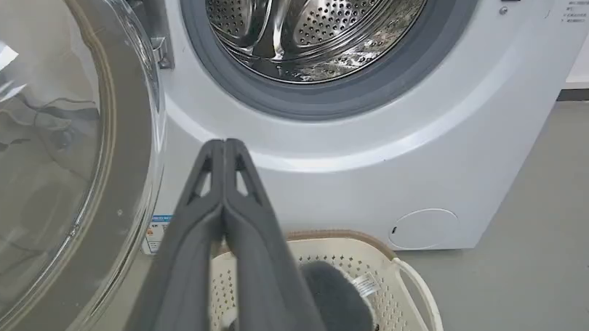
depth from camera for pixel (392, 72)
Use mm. Around 485 mm
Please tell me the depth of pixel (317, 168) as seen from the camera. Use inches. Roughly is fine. Around 22 in
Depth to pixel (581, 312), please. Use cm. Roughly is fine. Around 67 cm
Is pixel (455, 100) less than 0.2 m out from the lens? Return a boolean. False
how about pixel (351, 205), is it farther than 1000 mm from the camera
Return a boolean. False
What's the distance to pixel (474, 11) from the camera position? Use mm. Around 438 mm
